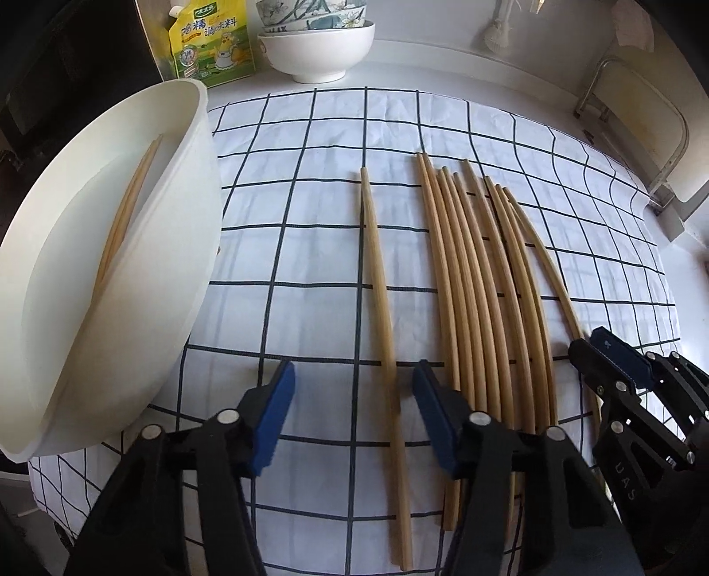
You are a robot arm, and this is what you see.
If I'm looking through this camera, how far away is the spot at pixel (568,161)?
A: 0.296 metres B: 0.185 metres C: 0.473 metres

B: 0.185 metres

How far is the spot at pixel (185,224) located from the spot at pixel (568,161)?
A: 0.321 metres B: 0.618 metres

A: 0.321 metres

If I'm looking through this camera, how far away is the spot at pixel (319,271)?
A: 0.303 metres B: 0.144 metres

B: 0.144 metres

